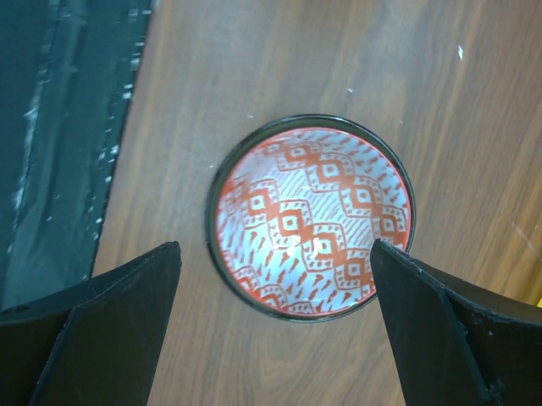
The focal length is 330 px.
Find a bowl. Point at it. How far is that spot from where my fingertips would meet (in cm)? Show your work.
Where the fingertips would meet: pixel (274, 248), depth ≈ 14.9 cm
Bowl: pixel (275, 250), depth ≈ 24.4 cm
Ahead = object depth − fingertip depth = 24.4 − 14.9 = 9.5 cm
Right of the fingertips ≈ 0.0 cm
Down from the fingertips ≈ 1.3 cm
Distance = √(ahead² + right² + down²) = √(9.5² + 0.0² + 1.3²) = 9.6 cm
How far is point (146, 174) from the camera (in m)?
0.259
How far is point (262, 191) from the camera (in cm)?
23.6
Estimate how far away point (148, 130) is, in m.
0.253
